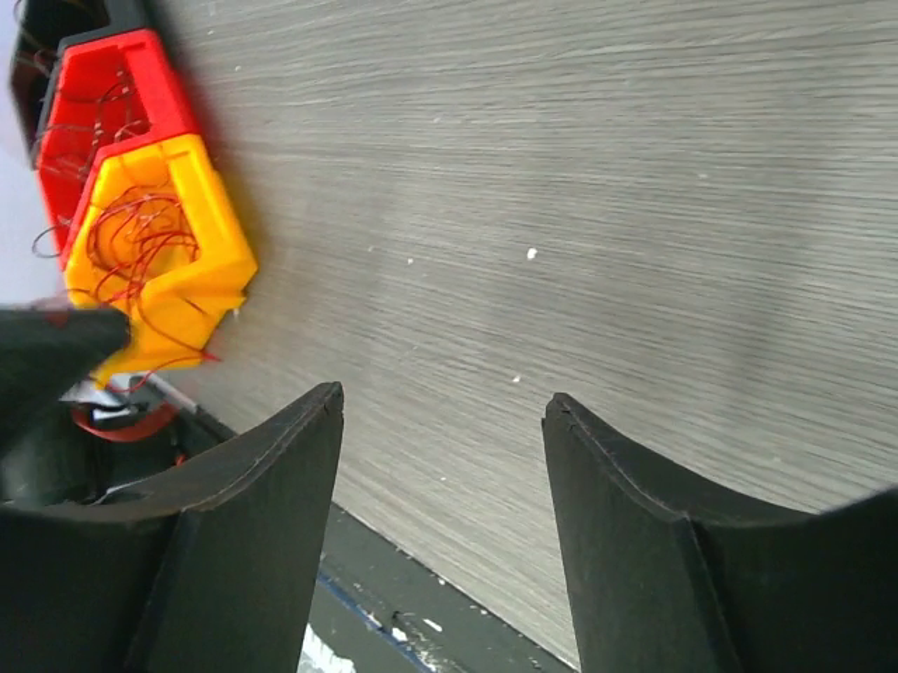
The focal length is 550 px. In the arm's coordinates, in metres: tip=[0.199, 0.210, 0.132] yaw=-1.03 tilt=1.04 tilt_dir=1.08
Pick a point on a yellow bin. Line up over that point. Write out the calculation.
Yellow bin: pixel (194, 283)
Spot straight below the gripper: (623, 371)
Error right in the image: about -0.287 m
Error up in the image: about 0.043 m
Image right, in the arm's axes = (cos(yaw), sin(yaw)) = (cos(-1.03), sin(-1.03)) = (0.515, -0.857)
Image up, in the arm's axes = (-sin(yaw), cos(yaw)) = (0.857, 0.515)
Move = error right * image right + error up * image up = -0.287 * (0.515, -0.857) + 0.043 * (0.857, 0.515) = (-0.111, 0.268) m
New position = tip + move = (0.199, 0.210) + (-0.111, 0.268) = (0.088, 0.478) m
Length of the move = sqrt((-0.111)^2 + 0.268^2) = 0.290 m
Already lined up (within 0.02 m)? 0.290 >= 0.02, so no
